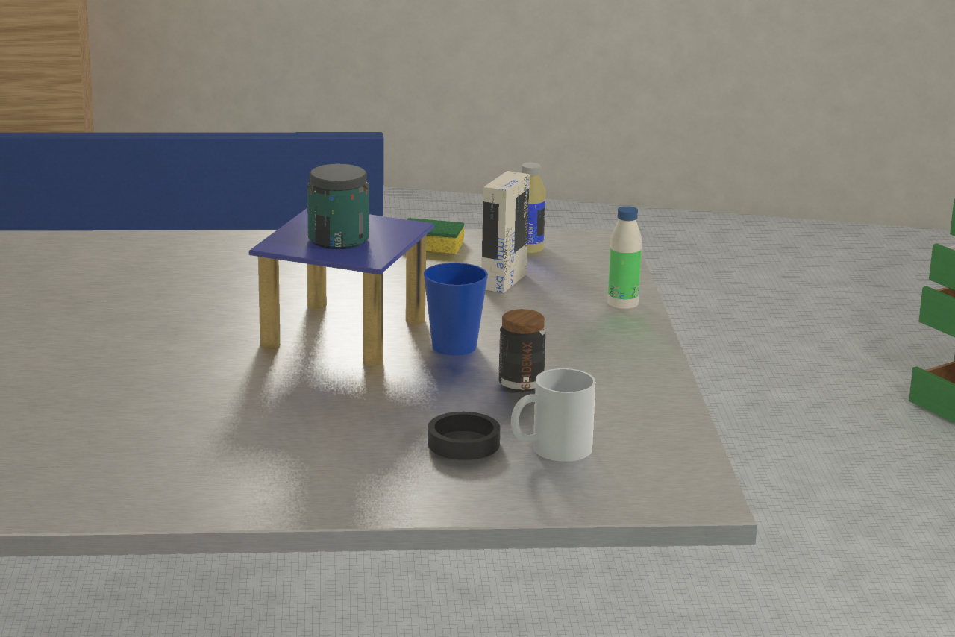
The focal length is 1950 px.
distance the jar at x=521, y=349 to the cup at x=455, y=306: 0.15 metres.
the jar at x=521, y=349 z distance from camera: 2.63 metres.
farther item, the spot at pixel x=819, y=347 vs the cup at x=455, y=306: The spot at pixel x=819, y=347.
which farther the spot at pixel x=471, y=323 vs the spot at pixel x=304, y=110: The spot at pixel x=304, y=110.
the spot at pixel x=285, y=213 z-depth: 4.43 metres.
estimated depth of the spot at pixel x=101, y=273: 3.04 metres.
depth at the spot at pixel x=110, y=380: 2.67 metres.
